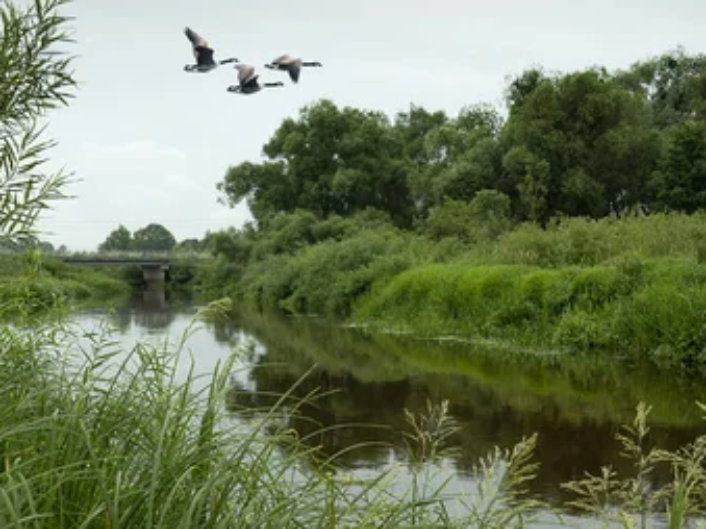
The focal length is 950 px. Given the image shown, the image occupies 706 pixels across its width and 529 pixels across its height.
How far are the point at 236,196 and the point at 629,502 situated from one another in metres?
49.8

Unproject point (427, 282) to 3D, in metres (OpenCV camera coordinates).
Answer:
(1.52, 0.37, 19.46)

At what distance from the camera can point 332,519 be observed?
2256mm

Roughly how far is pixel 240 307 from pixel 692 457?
27.5 m

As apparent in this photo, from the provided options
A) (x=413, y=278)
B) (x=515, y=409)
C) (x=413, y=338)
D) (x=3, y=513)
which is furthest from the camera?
(x=413, y=278)

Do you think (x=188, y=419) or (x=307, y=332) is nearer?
(x=188, y=419)

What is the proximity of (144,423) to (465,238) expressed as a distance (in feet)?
84.0

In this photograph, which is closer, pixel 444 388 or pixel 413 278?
pixel 444 388

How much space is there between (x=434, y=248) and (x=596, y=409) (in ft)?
53.1

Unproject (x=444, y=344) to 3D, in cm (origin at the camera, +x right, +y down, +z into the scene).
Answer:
(146, 128, 1519)

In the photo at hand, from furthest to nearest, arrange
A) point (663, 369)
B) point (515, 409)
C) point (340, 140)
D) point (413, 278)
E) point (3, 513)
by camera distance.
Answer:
1. point (340, 140)
2. point (413, 278)
3. point (663, 369)
4. point (515, 409)
5. point (3, 513)

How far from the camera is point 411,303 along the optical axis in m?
19.7

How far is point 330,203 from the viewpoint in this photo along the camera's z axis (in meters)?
46.9

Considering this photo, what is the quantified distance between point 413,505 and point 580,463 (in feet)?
14.9

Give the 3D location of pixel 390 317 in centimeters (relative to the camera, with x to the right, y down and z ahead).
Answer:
(79, 113, 2007)

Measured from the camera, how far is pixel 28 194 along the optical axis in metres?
2.22

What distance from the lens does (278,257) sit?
33686 mm

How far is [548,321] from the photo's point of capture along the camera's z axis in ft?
47.4

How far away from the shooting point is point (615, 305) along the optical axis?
13.4 m

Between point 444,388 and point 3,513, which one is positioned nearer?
point 3,513

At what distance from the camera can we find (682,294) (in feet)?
39.8

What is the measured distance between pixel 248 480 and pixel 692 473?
1.13 metres

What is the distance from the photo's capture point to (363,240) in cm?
2654
